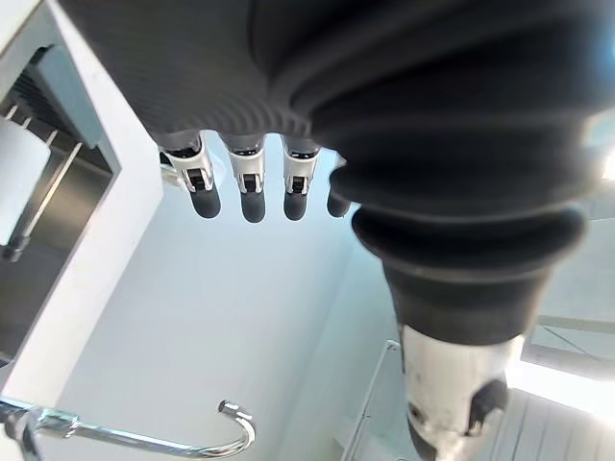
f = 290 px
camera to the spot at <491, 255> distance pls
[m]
It's roughly 0.062 meters from the lens.
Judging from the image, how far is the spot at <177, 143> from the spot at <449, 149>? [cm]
10.3 centimeters
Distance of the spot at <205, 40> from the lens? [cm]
It's about 6.3 centimeters away.
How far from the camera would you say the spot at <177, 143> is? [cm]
11.7 centimeters or so.
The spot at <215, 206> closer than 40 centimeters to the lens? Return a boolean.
true
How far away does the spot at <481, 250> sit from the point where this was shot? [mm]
The camera is 62 millimeters from the spot at <481, 250>.
